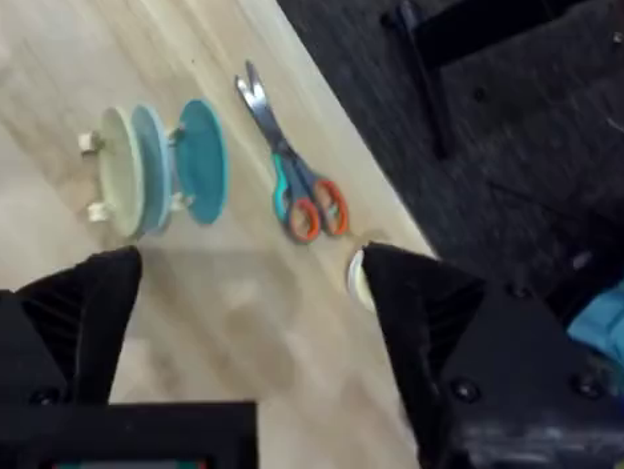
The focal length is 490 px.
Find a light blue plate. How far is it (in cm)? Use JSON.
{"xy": [200, 143], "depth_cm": 44.2}
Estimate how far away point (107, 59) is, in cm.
48.5
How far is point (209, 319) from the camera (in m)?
0.524
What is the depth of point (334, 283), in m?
0.575
